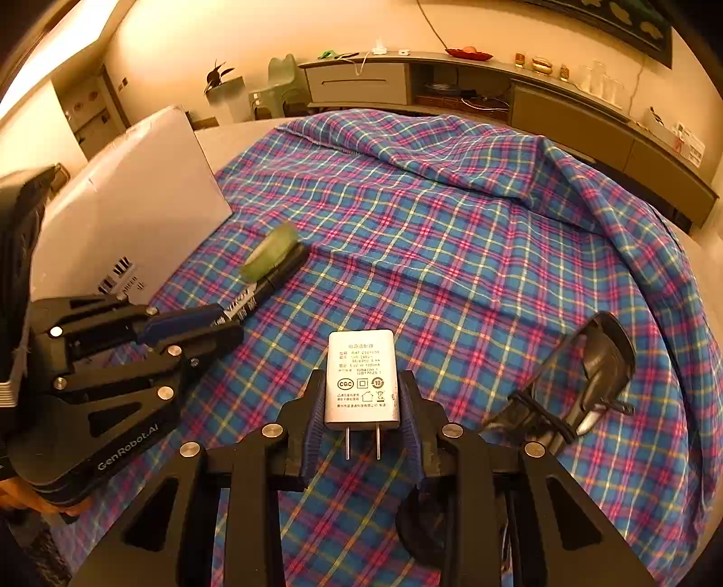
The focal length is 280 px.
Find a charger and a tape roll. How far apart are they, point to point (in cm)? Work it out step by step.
Charger: pixel (362, 394), depth ~ 10.6 cm
Tape roll: pixel (279, 241), depth ~ 16.2 cm
Difference in the image plane ~ 9.0 cm
Depth difference = 16.2 - 10.6 = 5.6 cm
Distance = sqrt(difference in the image plane**2 + depth difference**2) = sqrt(9.0**2 + 5.6**2) = 10.6 cm
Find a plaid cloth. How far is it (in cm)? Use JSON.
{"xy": [470, 239], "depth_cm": 17.4}
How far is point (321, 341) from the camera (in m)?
0.15
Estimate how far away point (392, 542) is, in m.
0.09
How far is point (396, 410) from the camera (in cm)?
10.2
